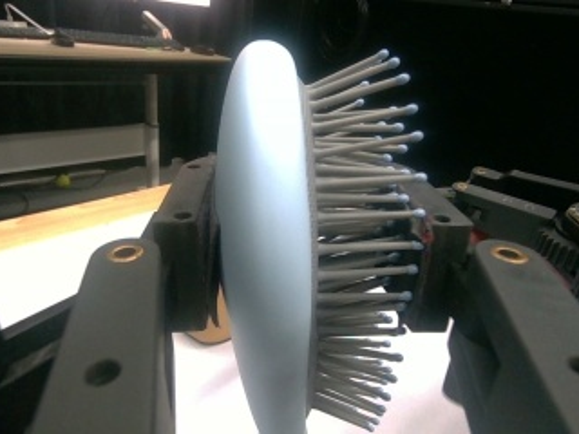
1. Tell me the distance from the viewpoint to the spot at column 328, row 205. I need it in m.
0.099 meters from the camera.
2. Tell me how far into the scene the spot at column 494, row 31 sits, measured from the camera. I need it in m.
The camera is 1.097 meters from the spot at column 494, row 31.
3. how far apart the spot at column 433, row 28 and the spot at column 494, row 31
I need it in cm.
Just about 18.9 centimeters.
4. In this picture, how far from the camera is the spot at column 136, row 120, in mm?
Roughly 1801 millimeters.
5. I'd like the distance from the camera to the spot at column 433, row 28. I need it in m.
Close to 1.221 meters.
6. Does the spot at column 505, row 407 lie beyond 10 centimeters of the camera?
no
